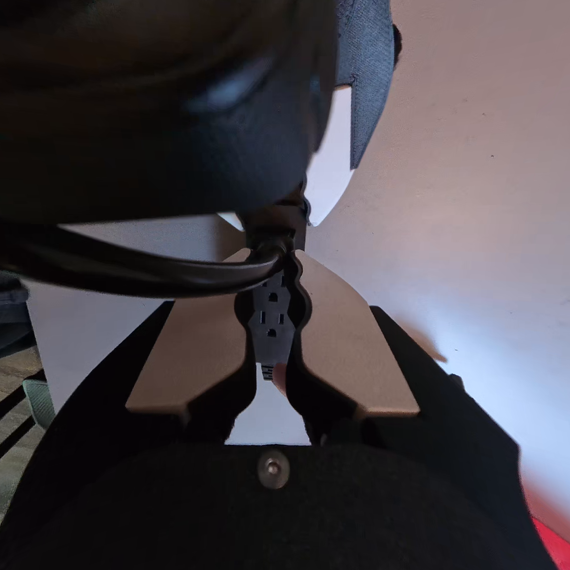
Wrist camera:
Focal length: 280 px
How far back from the lens is the black power strip located at (271, 322)?
Answer: The camera is 7.7 inches from the black power strip located at (271, 322).
Estimate how far from the lens the plug located at (274, 218) is.
Answer: Roughly 6.7 inches.
How far is pixel (118, 265) from me, looking through this camera?
Answer: Roughly 1.9 inches.
Farther one, pixel (324, 180) or pixel (413, 282)?
Answer: It would be pixel (413, 282).
Depth estimate for pixel (419, 379), please.
Answer: It's about 2.8 inches away.
